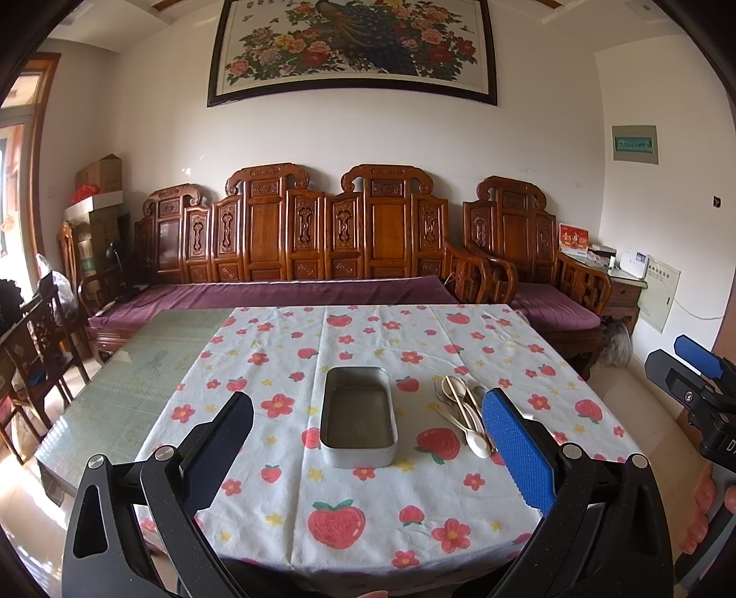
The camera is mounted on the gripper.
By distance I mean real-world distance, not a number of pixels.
**Point (424, 149) to point (156, 188), how far?**
6 feet

**What's the z-distance of point (462, 132) from the camera?**
5 feet

**Measure the straight-line distance from point (462, 132) to point (371, 328).**
4 feet

**Find the depth of point (152, 198).**
5 feet

**Check whether point (424, 149) lies at a greater depth than point (371, 328). Yes or no?**
yes

**Distance of point (156, 188) from the lens?**
5 feet

**how far between point (152, 198) and point (205, 303)**
3 feet

**Would you say point (205, 303) lies more than 8.6 feet from where the camera is? Yes or no?**
no

